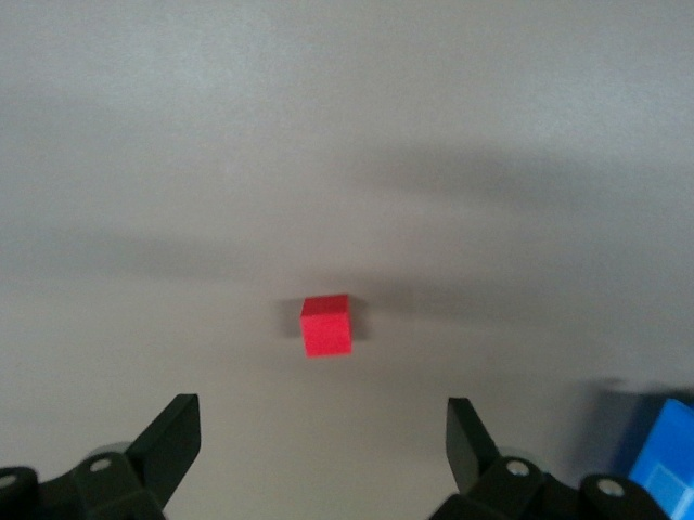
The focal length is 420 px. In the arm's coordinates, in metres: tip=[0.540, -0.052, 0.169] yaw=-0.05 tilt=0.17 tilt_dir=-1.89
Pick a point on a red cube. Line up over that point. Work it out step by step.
Red cube: at (326, 329)
Spot straight below the gripper: (343, 305)
Offset right in the image ≈ -0.012 m
Offset up in the image ≈ -0.017 m
Image right, in the arm's axes = (cos(yaw), sin(yaw)) = (cos(-0.05), sin(-0.05)) = (0.999, -0.050)
Image up, in the arm's axes = (-sin(yaw), cos(yaw)) = (0.050, 0.999)
Move = offset right × image right + offset up × image up = -0.012 × (0.999, -0.050) + (-0.017) × (0.050, 0.999) = (-0.013, -0.016) m
New position = tip + move = (0.540, -0.052) + (-0.013, -0.016) = (0.527, -0.068) m
Length of the move = √((-0.013)² + (-0.016)²) = 0.021 m
Lined up before the move (within 0.02 m)? 0.021 ≥ 0.02, so no
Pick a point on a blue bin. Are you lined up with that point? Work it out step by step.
Blue bin: at (664, 468)
Spot straight below the gripper: (343, 305)
Offset right in the image ≈ 0.236 m
Offset up in the image ≈ -0.126 m
Image right, in the arm's axes = (cos(yaw), sin(yaw)) = (cos(-0.05), sin(-0.05)) = (0.999, -0.050)
Image up, in the arm's axes = (-sin(yaw), cos(yaw)) = (0.050, 0.999)
Move = offset right × image right + offset up × image up = 0.236 × (0.999, -0.050) + (-0.126) × (0.050, 0.999) = (0.229, -0.138) m
New position = tip + move = (0.540, -0.052) + (0.229, -0.138) = (0.769, -0.190) m
Length of the move = √(0.229² + (-0.138)²) = 0.267 m
Lined up (within 0.02 m)? 0.267 ≥ 0.02, so no
